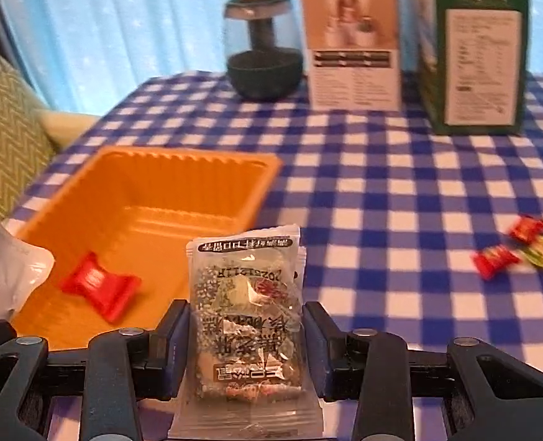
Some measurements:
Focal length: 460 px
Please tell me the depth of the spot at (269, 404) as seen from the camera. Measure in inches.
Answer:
4.8
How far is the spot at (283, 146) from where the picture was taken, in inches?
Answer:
23.3
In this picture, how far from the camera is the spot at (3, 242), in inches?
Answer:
7.6
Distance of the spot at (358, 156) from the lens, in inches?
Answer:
21.6
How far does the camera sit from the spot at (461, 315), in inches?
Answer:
13.7
